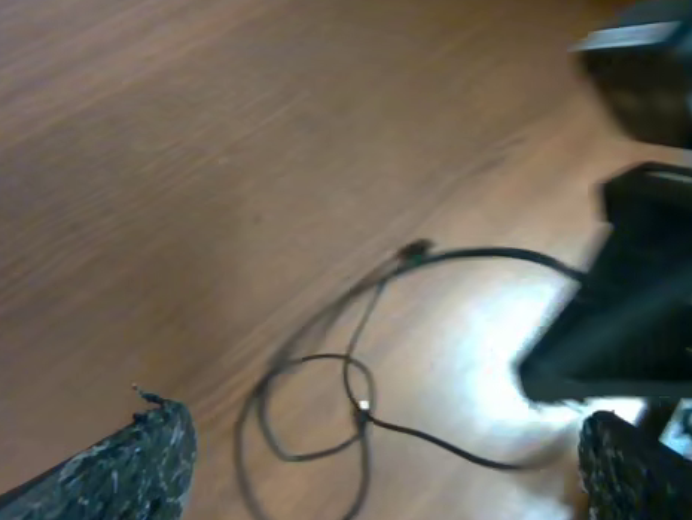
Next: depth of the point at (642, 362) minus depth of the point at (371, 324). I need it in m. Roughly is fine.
-0.29 m
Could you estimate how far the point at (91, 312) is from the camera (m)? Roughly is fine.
0.39 m
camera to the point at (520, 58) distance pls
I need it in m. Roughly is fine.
0.57 m
